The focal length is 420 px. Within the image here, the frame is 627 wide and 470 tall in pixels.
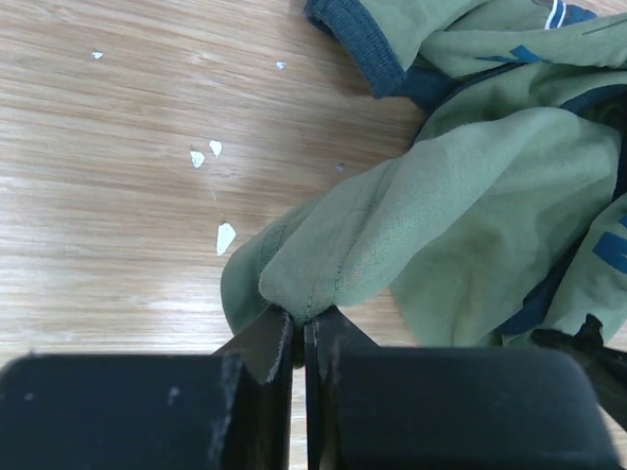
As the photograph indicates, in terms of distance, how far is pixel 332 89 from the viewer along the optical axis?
215 millimetres

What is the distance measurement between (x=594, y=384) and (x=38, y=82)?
297 millimetres

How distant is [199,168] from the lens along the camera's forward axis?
0.657 feet

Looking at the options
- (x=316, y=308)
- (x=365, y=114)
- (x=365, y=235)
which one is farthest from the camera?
(x=365, y=114)

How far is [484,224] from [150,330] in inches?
6.75

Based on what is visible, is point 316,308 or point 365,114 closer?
point 316,308

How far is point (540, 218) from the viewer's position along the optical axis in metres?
0.201

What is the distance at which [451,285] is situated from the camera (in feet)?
0.731

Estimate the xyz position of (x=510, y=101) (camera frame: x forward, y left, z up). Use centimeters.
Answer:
(20.2, -9.7, 6.5)

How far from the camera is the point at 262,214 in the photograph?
216 millimetres

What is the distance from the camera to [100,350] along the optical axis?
200 mm

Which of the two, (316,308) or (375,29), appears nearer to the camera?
(316,308)

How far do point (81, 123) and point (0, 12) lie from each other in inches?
1.92

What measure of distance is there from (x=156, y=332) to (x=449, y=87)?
199 millimetres

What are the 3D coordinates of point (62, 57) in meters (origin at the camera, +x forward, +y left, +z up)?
(0.173, 0.106, 0.075)

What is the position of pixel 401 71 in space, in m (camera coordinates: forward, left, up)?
(0.190, -0.040, 0.075)

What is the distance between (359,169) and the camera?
0.751 feet

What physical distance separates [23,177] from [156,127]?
0.194 ft

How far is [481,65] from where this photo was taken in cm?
20.3

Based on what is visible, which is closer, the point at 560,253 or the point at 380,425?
the point at 380,425

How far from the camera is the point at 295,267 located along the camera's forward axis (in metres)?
0.125

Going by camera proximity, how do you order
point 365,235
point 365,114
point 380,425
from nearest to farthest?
point 380,425
point 365,235
point 365,114
